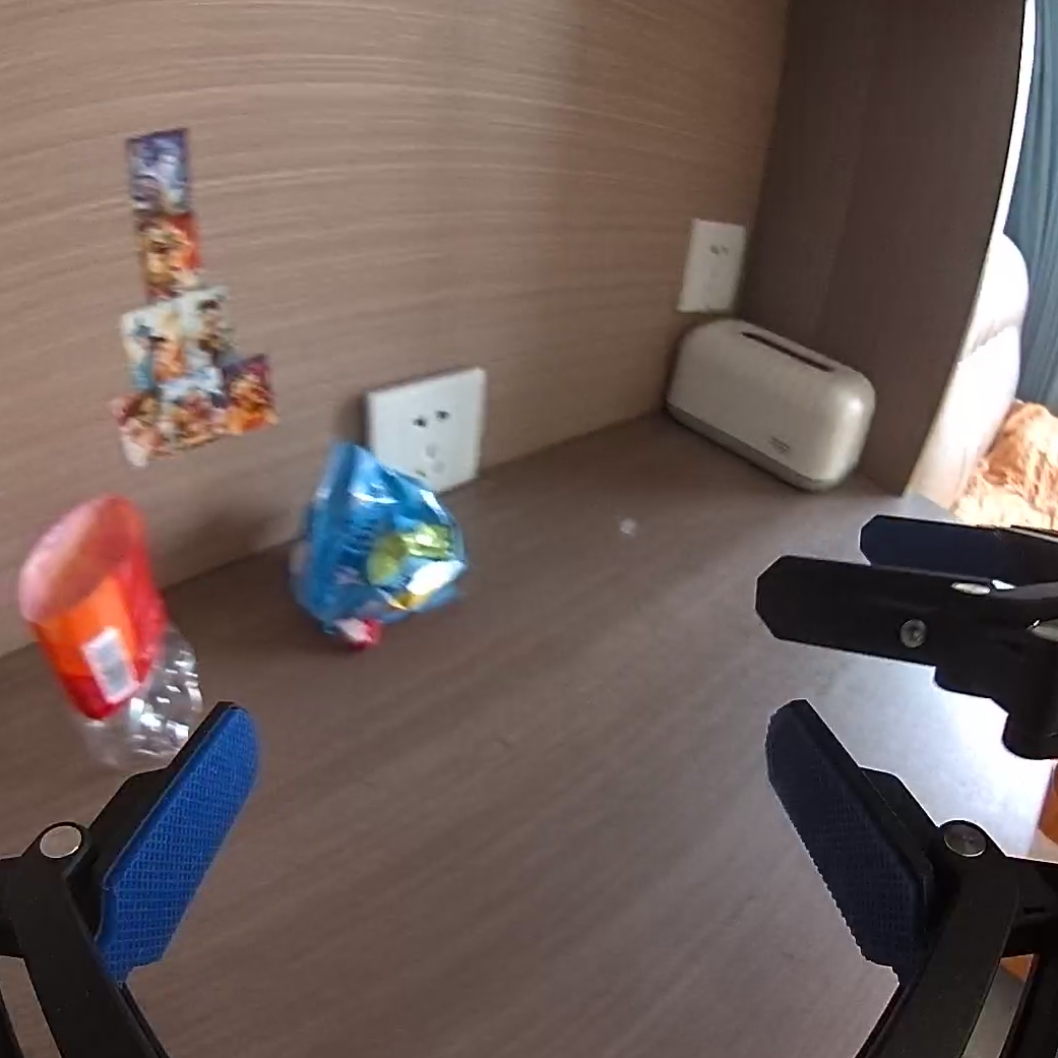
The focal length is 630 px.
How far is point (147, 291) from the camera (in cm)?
23.7
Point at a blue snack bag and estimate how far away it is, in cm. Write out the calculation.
Location: (378, 551)
Edges: (346, 637), (410, 477)
Span in the image = √((410 - 346)² + (637 - 477)²) = 172 px
Actual span ≈ 8.5 cm
Depth = focal length · actual span / span in the image = 630 · 8.5 / 172 = 31.1 cm
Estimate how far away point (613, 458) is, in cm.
49.1
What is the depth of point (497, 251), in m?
0.357
